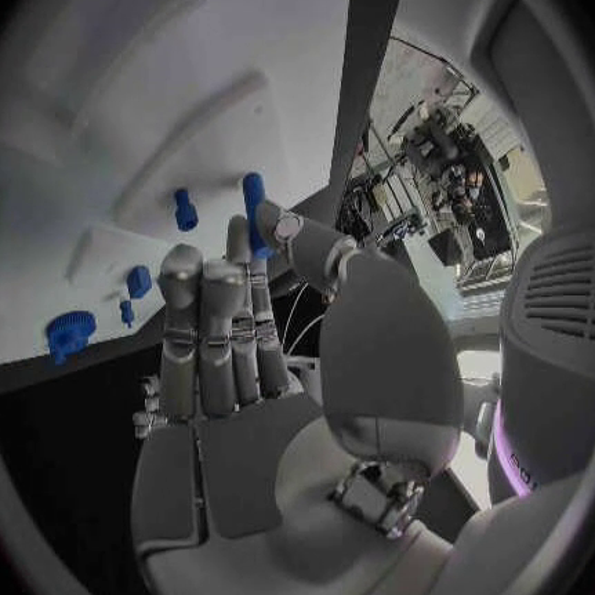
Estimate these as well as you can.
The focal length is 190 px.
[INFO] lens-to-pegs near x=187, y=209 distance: 9.4 centimetres.
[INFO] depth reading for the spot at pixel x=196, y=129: 7.1 centimetres.
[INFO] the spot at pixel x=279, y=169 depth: 14.3 centimetres.
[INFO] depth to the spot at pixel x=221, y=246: 20.8 centimetres.
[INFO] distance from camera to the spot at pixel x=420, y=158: 169.0 centimetres.
